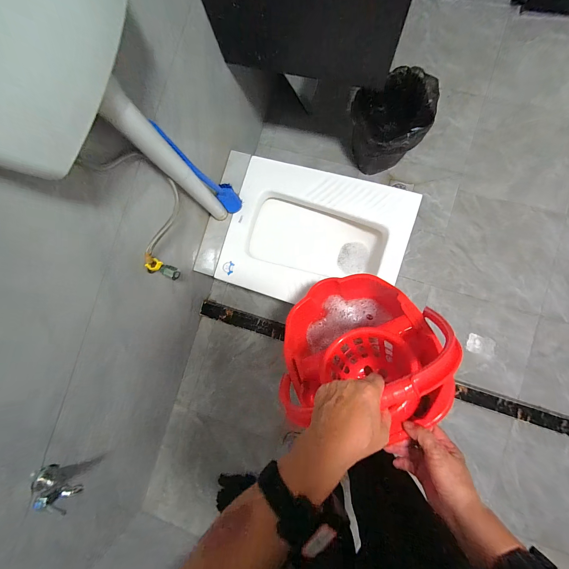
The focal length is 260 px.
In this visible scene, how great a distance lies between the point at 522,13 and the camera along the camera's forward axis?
41.93 inches

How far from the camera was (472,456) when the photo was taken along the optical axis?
0.995 meters

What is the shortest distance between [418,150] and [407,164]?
0.126 m

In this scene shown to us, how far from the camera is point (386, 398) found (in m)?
0.325

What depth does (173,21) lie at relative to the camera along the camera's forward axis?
1.813 ft

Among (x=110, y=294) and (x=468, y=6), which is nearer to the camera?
(x=110, y=294)

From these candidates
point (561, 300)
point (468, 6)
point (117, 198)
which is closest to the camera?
point (117, 198)

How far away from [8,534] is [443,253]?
1462 mm

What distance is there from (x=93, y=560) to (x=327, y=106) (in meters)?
1.866

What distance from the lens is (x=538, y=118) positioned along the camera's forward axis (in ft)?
3.307

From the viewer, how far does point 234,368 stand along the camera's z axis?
1096 mm

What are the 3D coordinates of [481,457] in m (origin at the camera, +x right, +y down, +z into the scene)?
(0.756, 0.664, 0.993)

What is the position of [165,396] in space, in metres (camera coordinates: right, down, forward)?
(-0.476, 0.447, 1.035)

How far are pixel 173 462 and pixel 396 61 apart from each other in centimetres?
210.9

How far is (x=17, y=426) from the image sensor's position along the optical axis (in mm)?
484

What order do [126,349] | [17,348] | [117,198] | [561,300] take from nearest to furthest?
[17,348]
[117,198]
[126,349]
[561,300]

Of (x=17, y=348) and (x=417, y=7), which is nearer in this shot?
(x=17, y=348)

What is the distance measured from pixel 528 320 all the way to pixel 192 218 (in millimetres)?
1306

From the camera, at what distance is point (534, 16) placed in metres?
1.050

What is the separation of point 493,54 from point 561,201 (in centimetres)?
70.9

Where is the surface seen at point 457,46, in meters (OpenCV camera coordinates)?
(0.796, -1.094, 1.188)

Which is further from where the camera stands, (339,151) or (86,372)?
(339,151)

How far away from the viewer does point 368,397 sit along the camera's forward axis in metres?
0.298
